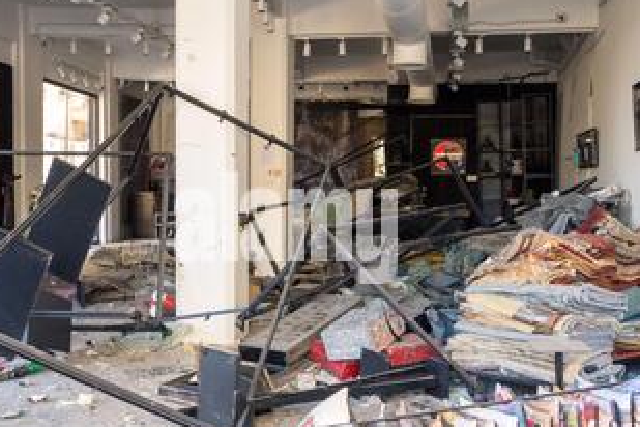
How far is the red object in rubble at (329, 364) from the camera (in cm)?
385.3
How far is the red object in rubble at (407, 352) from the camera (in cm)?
375.8
